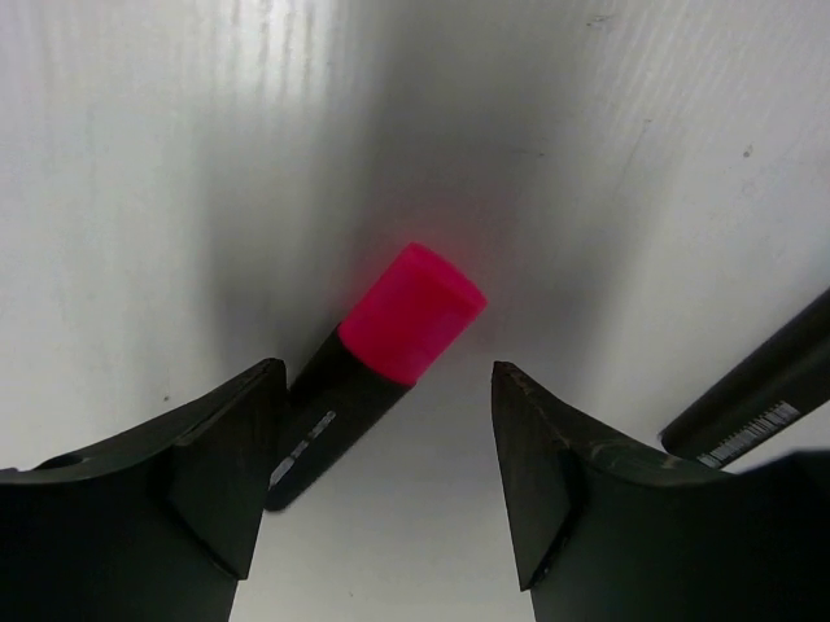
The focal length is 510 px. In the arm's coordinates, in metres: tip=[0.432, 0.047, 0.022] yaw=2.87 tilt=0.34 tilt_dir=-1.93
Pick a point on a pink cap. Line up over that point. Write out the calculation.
Pink cap: pixel (422, 303)
Going straight down, the gripper lands at: (386, 373)
Gap right in the image ≈ 0.009 m
Gap up in the image ≈ 0.027 m
Image right, in the arm's axes = (cos(yaw), sin(yaw)) = (cos(2.87), sin(2.87)) = (-0.963, 0.268)
Image up, in the arm's axes = (-sin(yaw), cos(yaw)) = (-0.268, -0.963)
Move = gap right × image right + gap up × image up = 0.009 × (-0.963, 0.268) + 0.027 × (-0.268, -0.963) = (-0.016, -0.024) m
Goal = tip + move = (0.432, 0.047) + (-0.016, -0.024) = (0.416, 0.023) m
Length of the move = √((-0.016)² + (-0.024)²) = 0.029 m
Lined up to begin with (within 0.02 m)? 0.029 ≥ 0.02, so no
